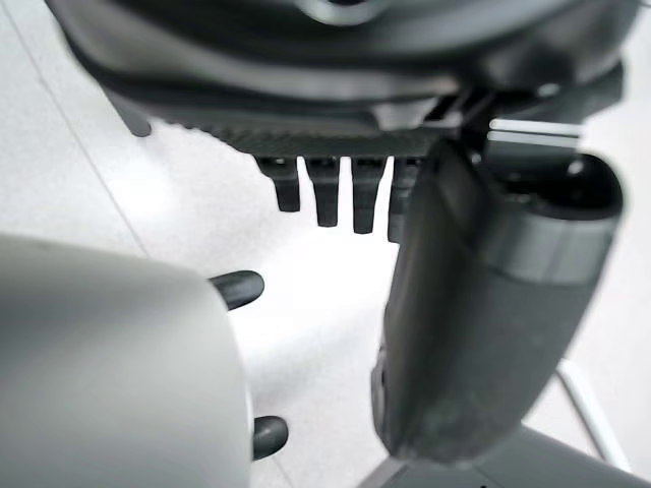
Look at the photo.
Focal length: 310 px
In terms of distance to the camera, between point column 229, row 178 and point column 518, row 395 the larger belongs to point column 229, row 178.
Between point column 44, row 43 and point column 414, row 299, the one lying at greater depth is point column 44, row 43.
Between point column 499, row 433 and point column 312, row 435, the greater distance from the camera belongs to point column 312, row 435.
